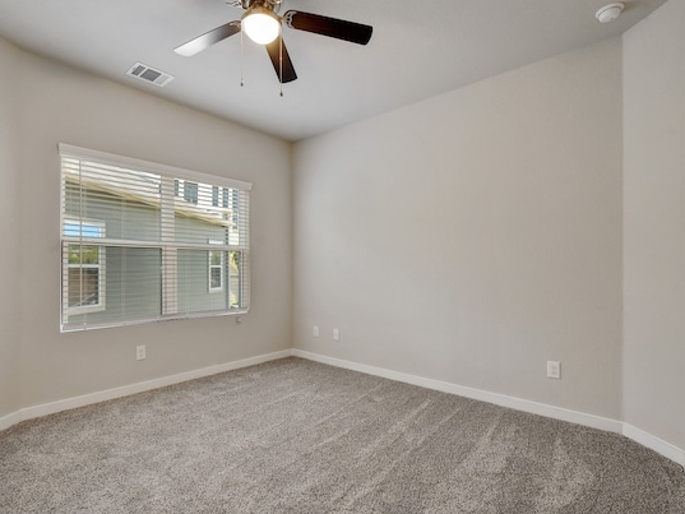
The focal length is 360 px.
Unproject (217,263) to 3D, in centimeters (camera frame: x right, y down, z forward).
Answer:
(-133, 7, 373)

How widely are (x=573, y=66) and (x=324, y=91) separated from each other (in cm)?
188

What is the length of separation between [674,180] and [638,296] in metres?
0.71

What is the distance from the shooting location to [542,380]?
8.87 ft

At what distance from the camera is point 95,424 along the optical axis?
2443mm

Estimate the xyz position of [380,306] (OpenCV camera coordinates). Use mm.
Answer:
(386, 505, 3651)

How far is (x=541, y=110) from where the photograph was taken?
2.71m

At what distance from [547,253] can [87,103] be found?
3.77 meters

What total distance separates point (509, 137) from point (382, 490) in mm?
2614

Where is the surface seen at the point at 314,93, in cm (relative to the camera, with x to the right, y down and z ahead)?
(-26, -147, 319)

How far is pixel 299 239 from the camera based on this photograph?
4.40m

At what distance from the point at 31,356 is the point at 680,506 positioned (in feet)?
12.8

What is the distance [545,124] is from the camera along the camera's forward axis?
8.83ft

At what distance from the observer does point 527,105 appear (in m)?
2.77

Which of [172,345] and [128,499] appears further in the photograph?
[172,345]

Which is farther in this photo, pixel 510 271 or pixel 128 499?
pixel 510 271

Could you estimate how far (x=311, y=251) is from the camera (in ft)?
14.0

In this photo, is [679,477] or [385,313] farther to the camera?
[385,313]

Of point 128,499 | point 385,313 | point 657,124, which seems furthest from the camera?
point 385,313

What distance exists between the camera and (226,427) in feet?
7.99

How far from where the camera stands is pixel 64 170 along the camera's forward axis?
8.76 feet

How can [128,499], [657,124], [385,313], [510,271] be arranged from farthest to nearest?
[385,313]
[510,271]
[657,124]
[128,499]

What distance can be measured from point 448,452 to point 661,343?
4.63ft
